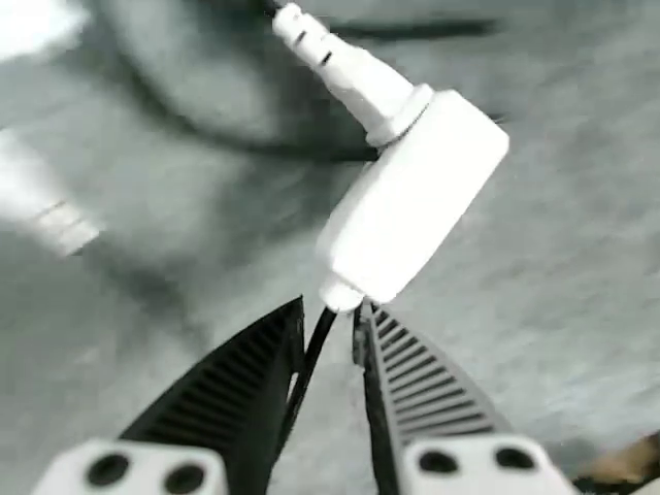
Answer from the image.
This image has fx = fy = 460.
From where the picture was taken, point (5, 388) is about 0.182 m away.
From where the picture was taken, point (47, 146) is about 0.136 m away.
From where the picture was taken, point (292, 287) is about 0.162 m away.
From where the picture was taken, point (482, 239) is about 0.157 m away.
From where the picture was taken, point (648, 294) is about 0.172 m away.
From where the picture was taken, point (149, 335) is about 0.172 m away.
